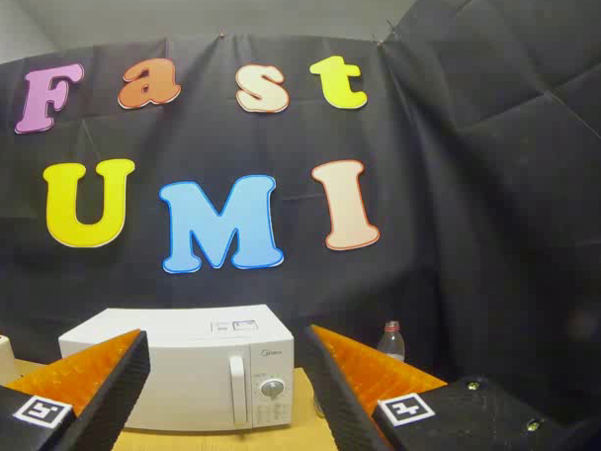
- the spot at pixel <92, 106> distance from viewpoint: 881 millimeters.
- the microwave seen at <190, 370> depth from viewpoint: 454 millimeters.
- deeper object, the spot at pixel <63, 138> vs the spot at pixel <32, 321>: The spot at pixel <63, 138>.
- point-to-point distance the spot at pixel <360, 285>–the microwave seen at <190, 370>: 567 millimeters.
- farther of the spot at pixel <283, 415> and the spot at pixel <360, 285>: The spot at pixel <360, 285>.
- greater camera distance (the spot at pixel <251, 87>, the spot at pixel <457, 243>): The spot at pixel <251, 87>.
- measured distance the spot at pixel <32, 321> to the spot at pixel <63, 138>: 711 millimeters.
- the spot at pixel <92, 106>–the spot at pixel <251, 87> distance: 574 millimeters.
